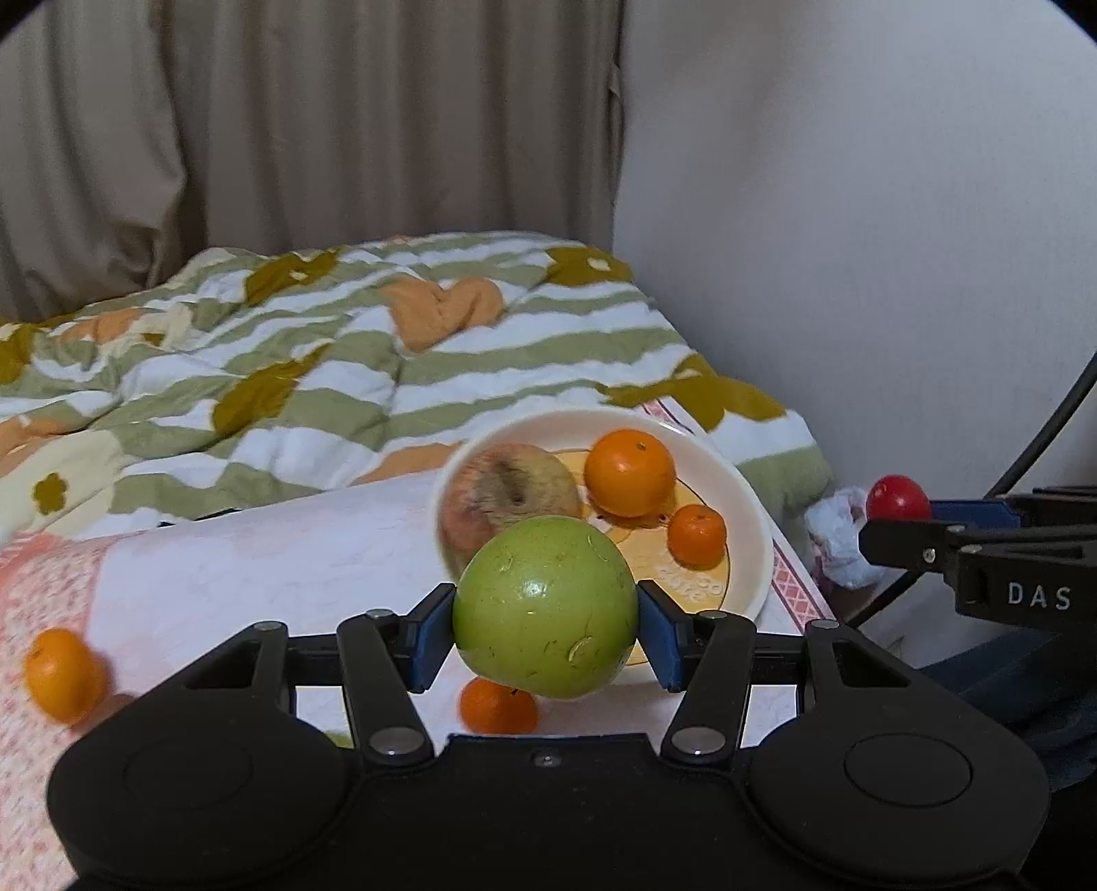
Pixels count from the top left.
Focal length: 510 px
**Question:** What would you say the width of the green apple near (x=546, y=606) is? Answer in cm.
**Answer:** Looks like 4.9 centimetres.

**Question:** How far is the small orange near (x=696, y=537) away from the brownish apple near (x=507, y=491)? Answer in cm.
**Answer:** approx 11.5 centimetres

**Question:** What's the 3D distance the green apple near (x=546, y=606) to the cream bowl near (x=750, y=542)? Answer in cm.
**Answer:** I'd say 21.0 centimetres.

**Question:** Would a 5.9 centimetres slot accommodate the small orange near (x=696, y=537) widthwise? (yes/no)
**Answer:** yes

